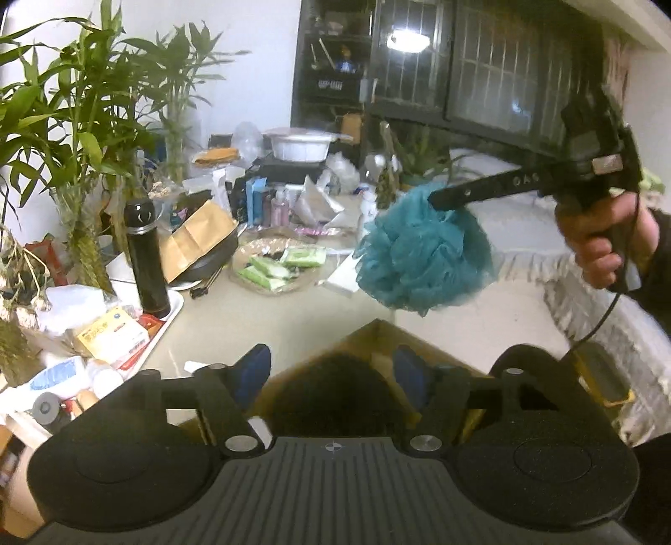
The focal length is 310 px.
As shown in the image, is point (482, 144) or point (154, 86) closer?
point (154, 86)

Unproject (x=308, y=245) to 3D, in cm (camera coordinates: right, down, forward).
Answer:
(-6.1, -8.7, 80.3)

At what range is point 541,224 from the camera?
4.526 feet

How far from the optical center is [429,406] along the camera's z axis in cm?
7.0

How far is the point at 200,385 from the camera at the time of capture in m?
0.083

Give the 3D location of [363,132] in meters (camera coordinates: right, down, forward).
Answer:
(0.151, -0.701, 1.379)

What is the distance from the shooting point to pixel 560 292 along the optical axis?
1296 millimetres

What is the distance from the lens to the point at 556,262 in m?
1.334

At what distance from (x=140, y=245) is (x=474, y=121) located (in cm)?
227.2

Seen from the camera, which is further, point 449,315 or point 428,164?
point 428,164

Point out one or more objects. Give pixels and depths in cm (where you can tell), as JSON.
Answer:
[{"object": "cardboard box", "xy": [368, 336], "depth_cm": 34.5}, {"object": "dark sponge", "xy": [335, 394]}]

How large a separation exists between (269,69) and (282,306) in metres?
1.225

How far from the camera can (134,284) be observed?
1.991 feet

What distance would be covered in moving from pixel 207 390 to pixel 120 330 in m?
0.487

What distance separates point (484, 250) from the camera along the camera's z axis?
0.231 meters

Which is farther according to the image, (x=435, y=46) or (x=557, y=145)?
(x=557, y=145)

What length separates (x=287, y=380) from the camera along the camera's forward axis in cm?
26.9

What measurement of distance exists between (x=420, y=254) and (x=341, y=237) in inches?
26.09
